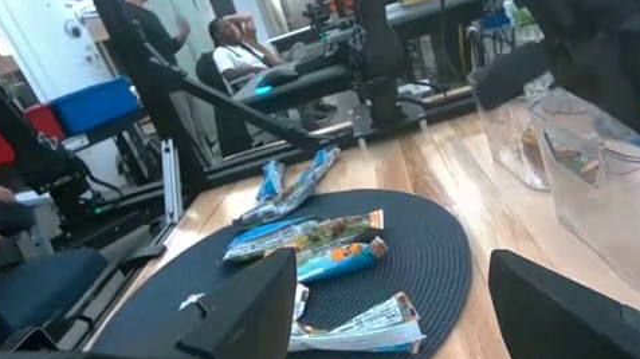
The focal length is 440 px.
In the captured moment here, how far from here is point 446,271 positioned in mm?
366

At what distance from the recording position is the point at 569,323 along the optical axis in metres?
0.070

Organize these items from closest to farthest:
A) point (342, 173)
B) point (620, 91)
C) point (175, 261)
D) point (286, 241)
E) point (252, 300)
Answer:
1. point (252, 300)
2. point (620, 91)
3. point (286, 241)
4. point (175, 261)
5. point (342, 173)

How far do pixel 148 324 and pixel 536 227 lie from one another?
392mm

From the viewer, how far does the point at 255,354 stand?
7.6 cm

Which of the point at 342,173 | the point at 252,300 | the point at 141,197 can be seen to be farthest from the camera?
the point at 141,197

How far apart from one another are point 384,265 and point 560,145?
0.599 ft

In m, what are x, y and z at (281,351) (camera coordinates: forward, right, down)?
(0.091, -0.008, 0.036)

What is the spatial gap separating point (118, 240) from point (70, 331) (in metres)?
0.244

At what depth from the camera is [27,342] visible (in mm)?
413

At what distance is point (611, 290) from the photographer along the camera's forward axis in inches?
11.42

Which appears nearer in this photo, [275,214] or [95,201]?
[275,214]

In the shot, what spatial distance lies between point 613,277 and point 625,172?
0.284 feet

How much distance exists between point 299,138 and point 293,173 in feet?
0.232

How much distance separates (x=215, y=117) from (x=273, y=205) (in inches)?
12.82

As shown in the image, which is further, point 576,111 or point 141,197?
point 141,197

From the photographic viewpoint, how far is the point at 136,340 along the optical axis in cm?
43.0

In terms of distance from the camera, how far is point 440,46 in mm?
1218

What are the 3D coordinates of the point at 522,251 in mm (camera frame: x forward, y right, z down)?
(360, 173, 61)

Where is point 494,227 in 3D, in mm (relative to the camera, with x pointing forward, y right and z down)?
(404, 166, 45)

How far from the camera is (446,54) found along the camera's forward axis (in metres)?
1.230

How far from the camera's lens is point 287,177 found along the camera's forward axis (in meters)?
0.744

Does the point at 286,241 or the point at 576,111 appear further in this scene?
the point at 286,241
